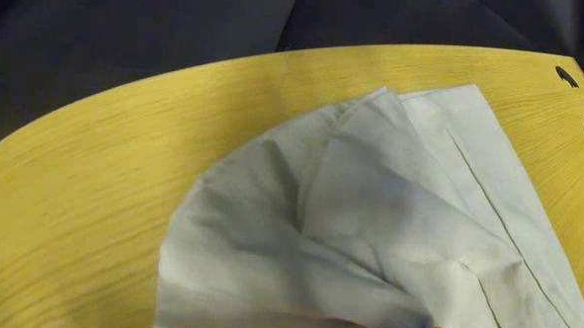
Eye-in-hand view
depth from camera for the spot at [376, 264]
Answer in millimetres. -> 126 millimetres
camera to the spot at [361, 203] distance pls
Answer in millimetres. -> 135 millimetres
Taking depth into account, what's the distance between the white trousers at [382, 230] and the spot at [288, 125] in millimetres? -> 69 millimetres
